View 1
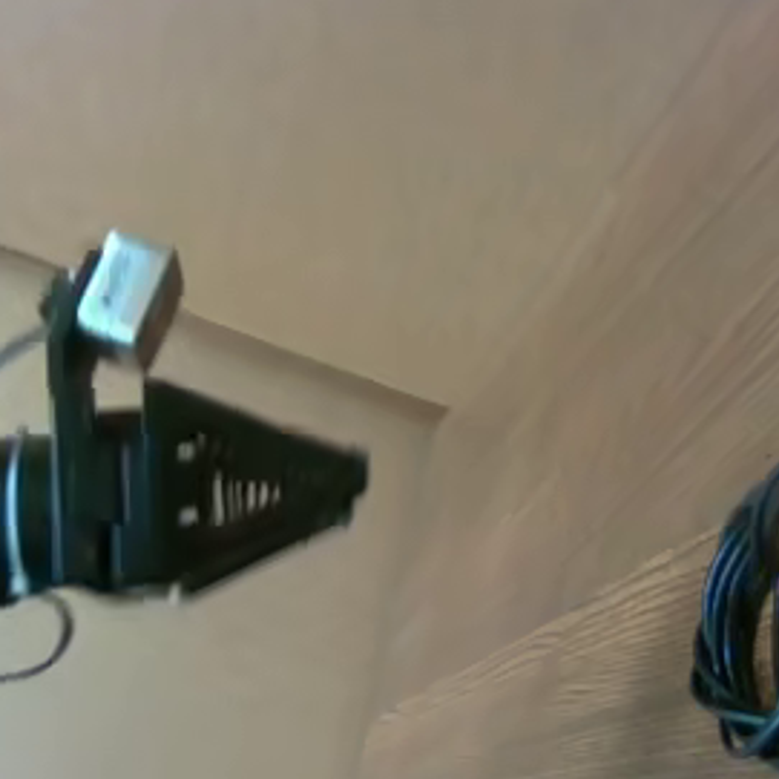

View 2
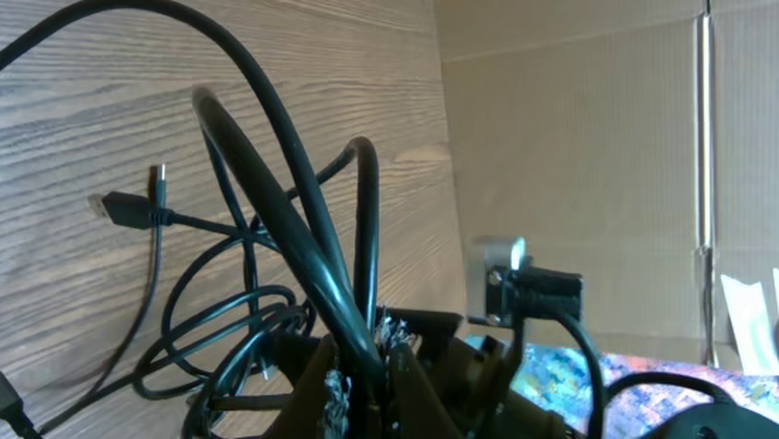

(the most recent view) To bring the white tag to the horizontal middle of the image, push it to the left.
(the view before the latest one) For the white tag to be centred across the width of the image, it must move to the right.
